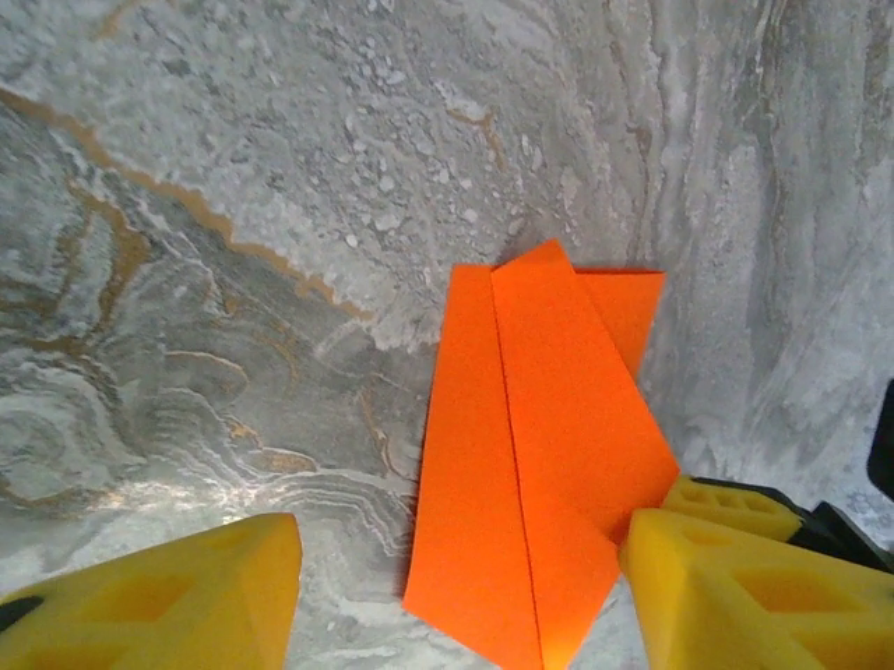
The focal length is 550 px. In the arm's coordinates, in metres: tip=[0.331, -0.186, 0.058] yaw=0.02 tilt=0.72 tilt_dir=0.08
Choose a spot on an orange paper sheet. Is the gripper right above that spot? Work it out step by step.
Orange paper sheet: at (545, 452)
Spot straight below the gripper: (334, 433)
Error right in the picture ≈ 0.064 m
Error up in the picture ≈ -0.031 m
Picture right, in the arm's axes = (cos(yaw), sin(yaw)) = (cos(0.02), sin(0.02)) = (1.000, 0.020)
Picture up, in the arm's axes = (-sin(yaw), cos(yaw)) = (-0.020, 1.000)
Move = error right × picture right + error up × picture up = 0.064 × (1.000, 0.020) + (-0.031) × (-0.020, 1.000) = (0.065, -0.030) m
Goal = tip + move = (0.331, -0.186) + (0.065, -0.030) = (0.396, -0.216) m
Distance to move = √(0.065² + (-0.030)²) = 0.072 m
Lined up (within 0.02 m)? 0.072 ≥ 0.02, so no
